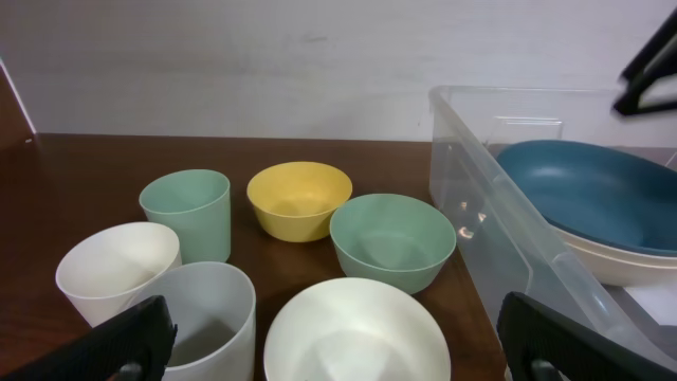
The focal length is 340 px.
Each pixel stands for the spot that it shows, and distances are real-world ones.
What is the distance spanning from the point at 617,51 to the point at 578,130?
208 mm

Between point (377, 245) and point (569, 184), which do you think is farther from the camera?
point (569, 184)

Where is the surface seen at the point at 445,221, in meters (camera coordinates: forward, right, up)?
(0.343, 0.106, -0.030)

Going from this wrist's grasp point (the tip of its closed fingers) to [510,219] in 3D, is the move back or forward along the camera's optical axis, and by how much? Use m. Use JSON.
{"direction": "forward", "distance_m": 0.139}

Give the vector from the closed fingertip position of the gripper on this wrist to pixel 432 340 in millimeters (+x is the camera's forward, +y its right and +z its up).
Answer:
(143, 65, -70)

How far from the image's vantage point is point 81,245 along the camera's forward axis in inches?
10.18

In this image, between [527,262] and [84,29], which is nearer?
[527,262]

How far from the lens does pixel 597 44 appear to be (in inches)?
21.12

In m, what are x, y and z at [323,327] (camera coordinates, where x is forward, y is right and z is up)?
(0.267, -0.013, -0.106)

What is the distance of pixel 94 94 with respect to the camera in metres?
0.595

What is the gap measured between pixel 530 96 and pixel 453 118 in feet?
0.515

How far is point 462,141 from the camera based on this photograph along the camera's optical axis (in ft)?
1.040

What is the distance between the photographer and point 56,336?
0.910 ft

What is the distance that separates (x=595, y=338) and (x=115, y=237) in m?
0.316

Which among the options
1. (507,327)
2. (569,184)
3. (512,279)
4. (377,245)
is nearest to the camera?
(507,327)

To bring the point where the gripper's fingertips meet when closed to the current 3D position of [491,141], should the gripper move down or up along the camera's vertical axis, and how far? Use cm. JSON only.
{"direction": "up", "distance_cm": 10.1}

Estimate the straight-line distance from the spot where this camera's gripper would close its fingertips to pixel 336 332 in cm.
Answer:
19.2

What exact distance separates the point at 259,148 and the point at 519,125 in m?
0.400

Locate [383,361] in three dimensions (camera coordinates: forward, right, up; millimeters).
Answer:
(257, 33, -128)

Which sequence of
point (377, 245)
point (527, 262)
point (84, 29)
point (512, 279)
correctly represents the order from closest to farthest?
1. point (527, 262)
2. point (512, 279)
3. point (377, 245)
4. point (84, 29)

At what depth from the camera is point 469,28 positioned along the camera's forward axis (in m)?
0.528

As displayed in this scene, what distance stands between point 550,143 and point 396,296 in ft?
1.033

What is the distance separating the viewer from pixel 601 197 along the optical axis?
1.362ft

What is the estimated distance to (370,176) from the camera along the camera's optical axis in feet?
1.689

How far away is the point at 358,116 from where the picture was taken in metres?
0.605

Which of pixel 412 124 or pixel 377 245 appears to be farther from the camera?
pixel 412 124

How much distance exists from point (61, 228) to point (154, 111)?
0.281m
